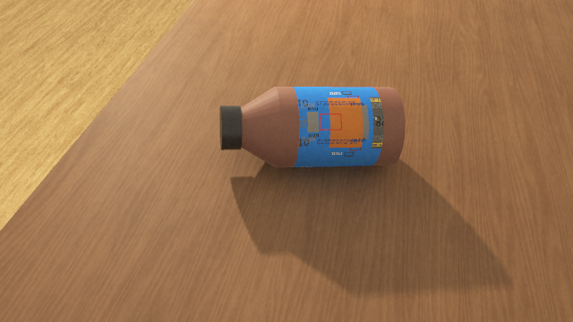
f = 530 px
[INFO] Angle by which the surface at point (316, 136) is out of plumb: 26 deg
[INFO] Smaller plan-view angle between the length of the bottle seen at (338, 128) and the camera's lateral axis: 8 deg
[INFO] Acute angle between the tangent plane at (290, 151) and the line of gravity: 3 deg
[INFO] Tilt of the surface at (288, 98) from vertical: 81 deg
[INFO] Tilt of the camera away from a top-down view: 49 deg
